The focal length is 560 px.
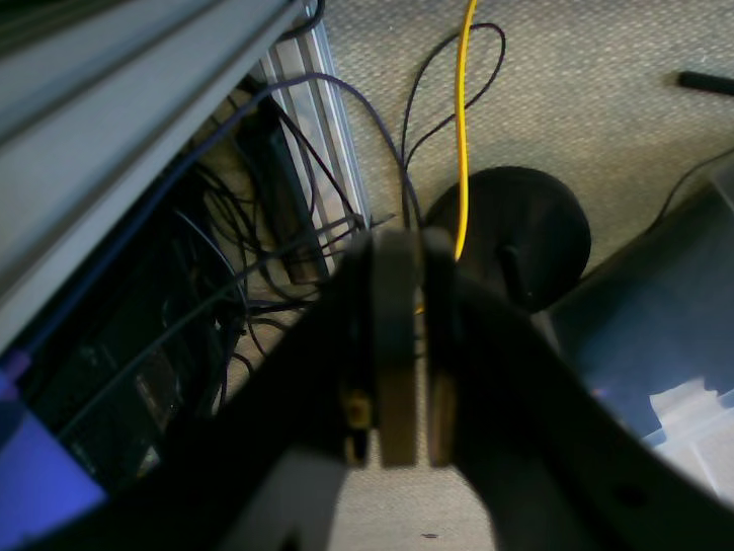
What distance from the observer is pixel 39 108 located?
7.59 inches

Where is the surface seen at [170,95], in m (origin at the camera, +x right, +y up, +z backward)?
(-0.090, 0.083, -0.270)

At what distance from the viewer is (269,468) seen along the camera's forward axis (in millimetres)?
64

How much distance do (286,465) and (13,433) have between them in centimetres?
9.9

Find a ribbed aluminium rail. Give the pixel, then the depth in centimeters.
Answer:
[25, 119], 18.6 centimeters

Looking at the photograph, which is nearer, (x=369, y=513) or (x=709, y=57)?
(x=709, y=57)

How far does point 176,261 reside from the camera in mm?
626

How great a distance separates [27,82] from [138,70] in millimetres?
61

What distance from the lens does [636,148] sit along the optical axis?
2.091 ft

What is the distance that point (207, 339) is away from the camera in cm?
69.6

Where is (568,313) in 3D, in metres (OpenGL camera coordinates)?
(0.274, -0.052, -0.729)

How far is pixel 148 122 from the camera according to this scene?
0.249 m

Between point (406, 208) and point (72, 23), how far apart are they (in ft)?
1.669

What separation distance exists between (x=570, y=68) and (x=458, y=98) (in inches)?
5.01

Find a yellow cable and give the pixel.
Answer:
(462, 86)

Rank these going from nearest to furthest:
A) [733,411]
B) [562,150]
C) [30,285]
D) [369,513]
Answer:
[30,285] < [733,411] < [562,150] < [369,513]

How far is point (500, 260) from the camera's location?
69.6 cm

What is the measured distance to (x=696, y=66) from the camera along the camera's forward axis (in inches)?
22.83

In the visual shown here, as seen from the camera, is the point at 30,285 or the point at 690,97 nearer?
the point at 30,285
